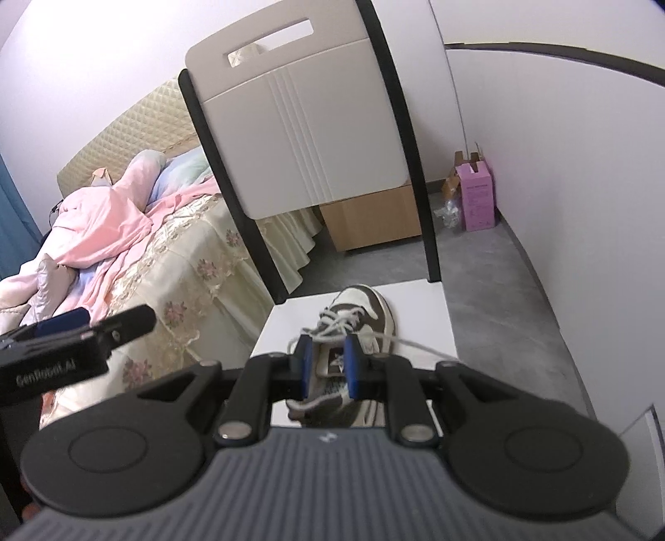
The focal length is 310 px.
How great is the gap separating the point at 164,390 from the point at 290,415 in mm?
278

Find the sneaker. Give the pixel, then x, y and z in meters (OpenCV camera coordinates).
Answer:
(362,308), at (0.054, 0.061, 0.460)

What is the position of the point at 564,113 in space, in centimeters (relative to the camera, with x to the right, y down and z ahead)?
(48.1, -31.0, 42.8)

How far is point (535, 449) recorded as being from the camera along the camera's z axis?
4.2cm

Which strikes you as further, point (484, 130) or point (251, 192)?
point (484, 130)

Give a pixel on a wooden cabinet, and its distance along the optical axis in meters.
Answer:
(374, 217), 1.230 meters

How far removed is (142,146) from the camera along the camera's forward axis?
1.417 m

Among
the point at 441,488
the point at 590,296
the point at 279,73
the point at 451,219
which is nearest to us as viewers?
the point at 441,488

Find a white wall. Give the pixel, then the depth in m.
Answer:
(561, 167), 0.516 m

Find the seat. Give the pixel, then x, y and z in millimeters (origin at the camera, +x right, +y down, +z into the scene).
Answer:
(420, 308), at (156, 68, 496)

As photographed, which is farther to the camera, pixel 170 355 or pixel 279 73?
pixel 170 355

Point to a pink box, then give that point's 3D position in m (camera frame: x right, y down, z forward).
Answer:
(478, 200), at (0.617, -0.272, 1.128)

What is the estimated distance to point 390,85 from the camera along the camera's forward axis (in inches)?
14.85

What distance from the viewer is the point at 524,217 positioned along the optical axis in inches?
33.36

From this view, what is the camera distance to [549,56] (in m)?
0.385

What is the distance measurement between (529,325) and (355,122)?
31.25 inches

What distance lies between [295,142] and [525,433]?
47.9cm

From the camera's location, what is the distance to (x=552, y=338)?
0.723 meters

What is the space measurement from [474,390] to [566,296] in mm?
789

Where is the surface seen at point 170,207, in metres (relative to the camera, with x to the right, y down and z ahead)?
(-0.520, -0.201, 0.930)

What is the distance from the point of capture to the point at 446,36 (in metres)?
1.002

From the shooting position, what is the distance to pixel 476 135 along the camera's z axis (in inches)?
44.82
